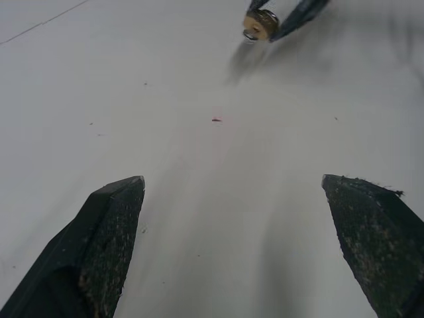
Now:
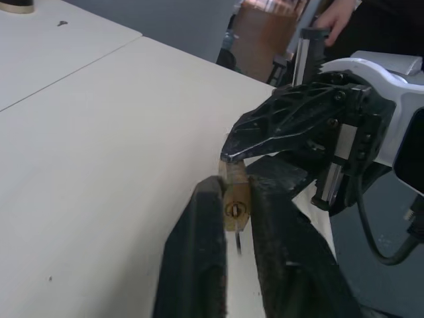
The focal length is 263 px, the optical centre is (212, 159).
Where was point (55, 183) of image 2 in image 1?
[141, 28]
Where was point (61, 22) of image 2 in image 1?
out of view
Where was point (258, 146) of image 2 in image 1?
moved
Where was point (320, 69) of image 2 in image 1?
out of view
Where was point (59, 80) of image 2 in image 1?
out of view
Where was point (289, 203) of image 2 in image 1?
on the gripper
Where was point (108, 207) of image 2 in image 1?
[184, 44]
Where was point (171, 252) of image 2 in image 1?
on the gripper
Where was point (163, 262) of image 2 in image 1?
on the gripper
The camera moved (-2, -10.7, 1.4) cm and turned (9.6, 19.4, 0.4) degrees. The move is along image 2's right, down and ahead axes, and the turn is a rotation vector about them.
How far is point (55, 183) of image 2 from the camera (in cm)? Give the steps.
Same point in image 1: (141, 28)
Lens distortion: small
Without the rotation = (141, 28) rotated by (-9.6, -19.4, -0.4) degrees = (40, 64)
Shift in y = 64 − 183 = -119 px
Pixels from centre = 64 − 159 = -95 px
Depth = (focal length × move down − pixels from centre × move ahead) / shift = (263 × (-10.7) − (-95) × 1.4) / (-119) = (-2814.1 − (-133)) / (-119) = -2681.1 / (-119) = 22.5 cm
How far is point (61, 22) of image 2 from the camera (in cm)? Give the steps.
Same point in image 1: out of view, so can't triangulate
Depth by eye ≈ 48.1 cm
